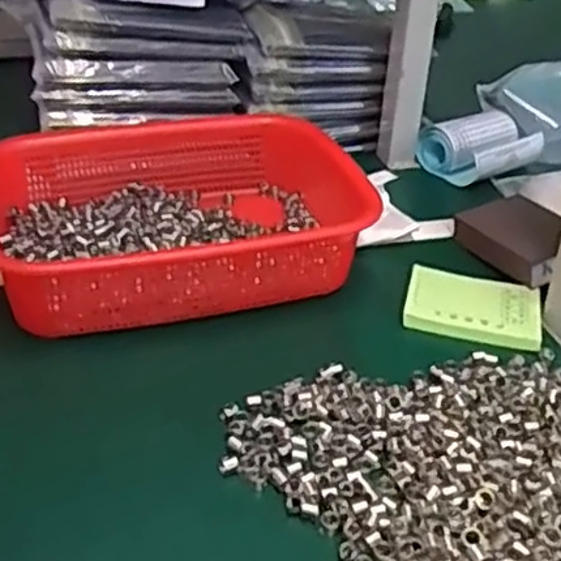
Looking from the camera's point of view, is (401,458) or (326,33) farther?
(326,33)

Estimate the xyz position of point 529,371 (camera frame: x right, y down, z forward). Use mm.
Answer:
(164, 59, 545)

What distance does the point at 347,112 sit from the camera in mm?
816

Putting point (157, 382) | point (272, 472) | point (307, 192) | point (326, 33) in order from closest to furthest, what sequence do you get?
1. point (272, 472)
2. point (157, 382)
3. point (307, 192)
4. point (326, 33)

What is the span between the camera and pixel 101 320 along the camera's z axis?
0.549 m

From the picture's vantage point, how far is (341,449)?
1.568 ft

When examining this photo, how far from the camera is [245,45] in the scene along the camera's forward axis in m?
0.774

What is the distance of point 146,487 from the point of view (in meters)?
0.646

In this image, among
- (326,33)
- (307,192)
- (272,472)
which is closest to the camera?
(272,472)

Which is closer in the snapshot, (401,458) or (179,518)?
(401,458)

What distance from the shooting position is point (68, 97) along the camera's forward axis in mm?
731

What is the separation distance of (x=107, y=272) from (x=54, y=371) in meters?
0.144

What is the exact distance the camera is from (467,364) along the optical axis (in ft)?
1.797

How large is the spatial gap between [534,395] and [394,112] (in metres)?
0.395

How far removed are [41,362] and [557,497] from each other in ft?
1.227

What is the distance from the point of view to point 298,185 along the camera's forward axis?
72.6 cm

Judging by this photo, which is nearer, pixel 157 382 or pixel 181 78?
pixel 157 382

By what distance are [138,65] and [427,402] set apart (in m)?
0.426

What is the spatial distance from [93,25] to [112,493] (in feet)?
1.335

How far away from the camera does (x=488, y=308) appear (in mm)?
609

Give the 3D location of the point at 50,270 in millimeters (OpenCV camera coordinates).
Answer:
(-142, -7, 497)

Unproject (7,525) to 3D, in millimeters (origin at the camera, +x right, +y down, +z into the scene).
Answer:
(-208, 184, 630)

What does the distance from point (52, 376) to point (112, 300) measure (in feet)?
0.387
